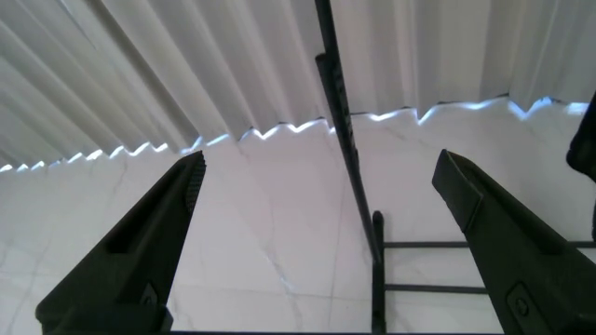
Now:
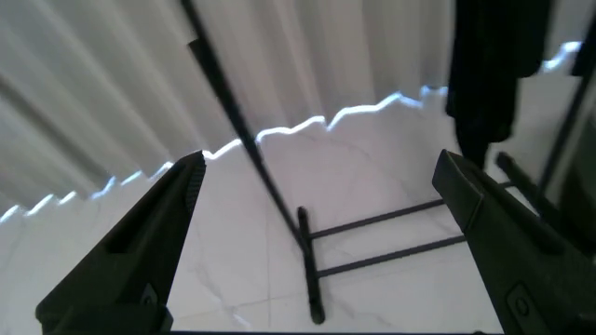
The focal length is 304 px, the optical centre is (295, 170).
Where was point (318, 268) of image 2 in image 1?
[386, 281]
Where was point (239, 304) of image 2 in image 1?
[302, 293]
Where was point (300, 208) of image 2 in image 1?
[376, 212]
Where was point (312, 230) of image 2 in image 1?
[386, 238]
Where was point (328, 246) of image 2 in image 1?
[400, 259]
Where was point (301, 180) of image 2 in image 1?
[382, 181]
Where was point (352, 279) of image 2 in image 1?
[421, 302]
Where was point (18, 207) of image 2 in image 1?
[123, 147]
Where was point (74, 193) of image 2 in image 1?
[167, 145]
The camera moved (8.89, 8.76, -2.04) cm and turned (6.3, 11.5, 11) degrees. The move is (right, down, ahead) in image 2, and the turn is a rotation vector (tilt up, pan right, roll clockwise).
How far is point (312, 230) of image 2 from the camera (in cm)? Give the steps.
Match in image 1: (386, 238)
Lens distortion: small
With the camera's turn undone = (386, 238) rotated by (-6.3, -11.5, -11) degrees = (338, 257)
Disparity in y = 257 - 230 = 27 px
Pixels from centre = 257 - 170 = 87 px
Depth = (focal length × move down - pixels from centre × move ahead) / disparity = (304 × 8.76 - 87 × (-2.04)) / 27 = (2663.04 - (-177.48)) / 27 = 2840.52 / 27 = 105.2 cm
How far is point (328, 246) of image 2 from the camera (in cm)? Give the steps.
Match in image 1: (400, 259)
Lens distortion: small
With the camera's turn undone = (400, 259) rotated by (-6.3, -11.5, -11) degrees = (356, 275)
Disparity in y = 275 - 246 = 29 px
Pixels from centre = 275 - 170 = 105 px
Depth = (focal length × move down - pixels from centre × move ahead) / disparity = (304 × 8.76 - 105 × (-2.04)) / 29 = (2663.04 - (-214.2)) / 29 = 2877.24 / 29 = 99.2 cm
